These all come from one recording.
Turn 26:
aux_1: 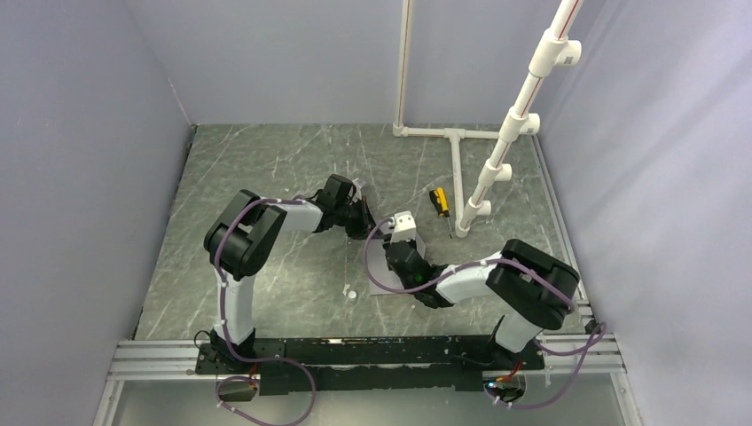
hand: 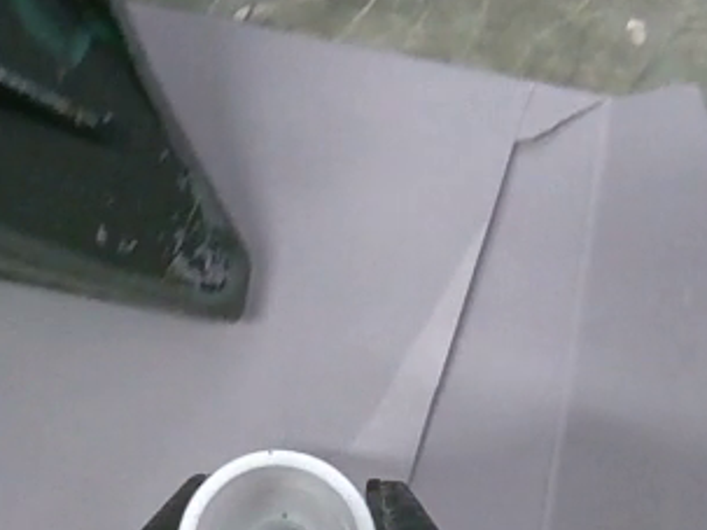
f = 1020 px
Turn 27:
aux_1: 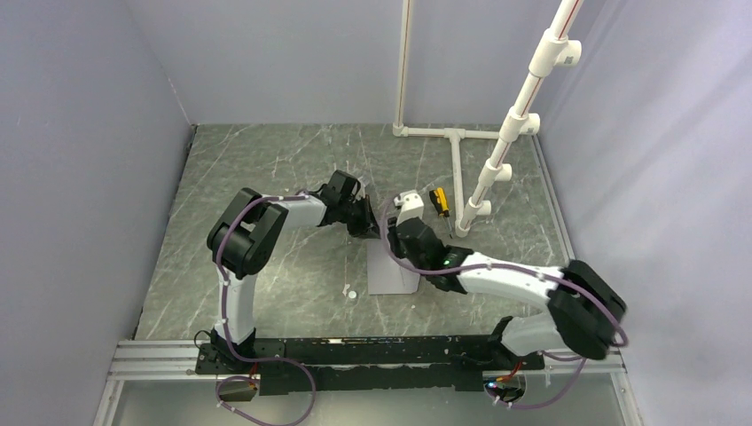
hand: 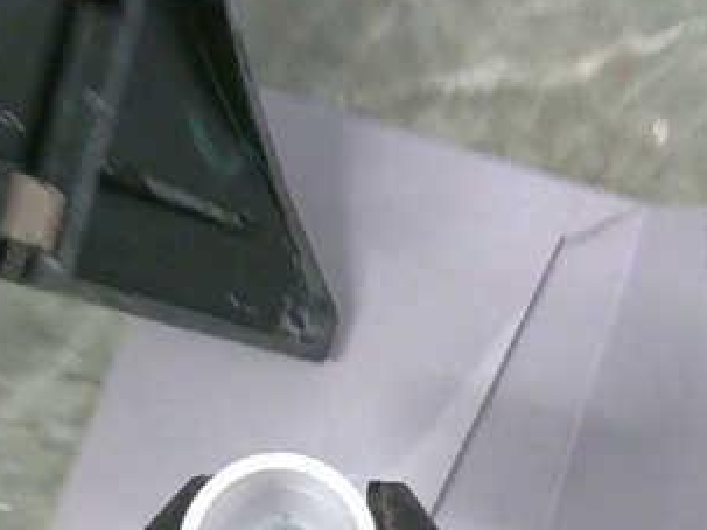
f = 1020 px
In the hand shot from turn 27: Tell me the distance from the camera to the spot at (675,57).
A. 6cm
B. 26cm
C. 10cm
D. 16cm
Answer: B
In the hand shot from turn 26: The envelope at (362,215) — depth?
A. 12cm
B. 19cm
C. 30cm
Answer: B
